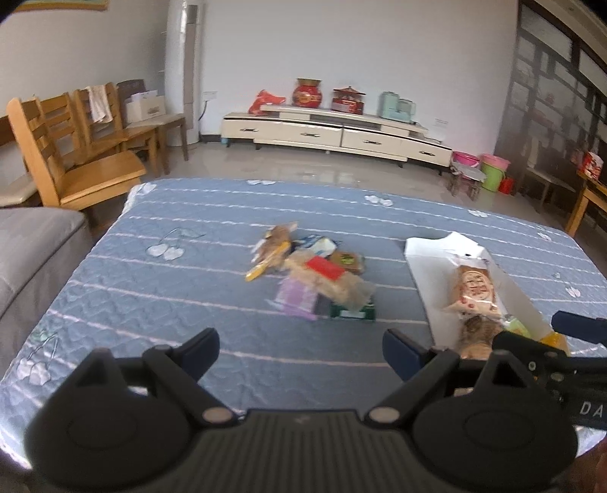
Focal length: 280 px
viewer distance to the spot at (197, 298)	0.327 metres
viewer distance to the spot at (298, 270)	0.328 metres
viewer distance to the spot at (208, 188)	0.575 metres
viewer distance to the spot at (111, 93)	1.447 metres
viewer distance to the spot at (467, 267)	0.345 metres
viewer distance to the spot at (385, 308)	0.342 metres
